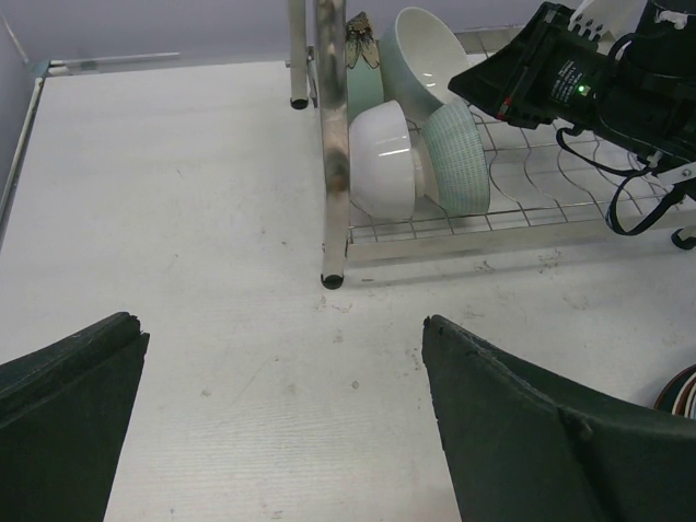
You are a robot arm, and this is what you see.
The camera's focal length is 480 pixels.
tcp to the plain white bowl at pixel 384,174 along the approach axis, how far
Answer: The plain white bowl at pixel 384,174 is 237 millimetres ahead.
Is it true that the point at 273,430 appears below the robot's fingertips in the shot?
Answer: Yes.
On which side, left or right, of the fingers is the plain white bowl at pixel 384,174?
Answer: For the plain white bowl at pixel 384,174, it's right.
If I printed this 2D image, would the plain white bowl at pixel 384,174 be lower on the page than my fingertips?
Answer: No.
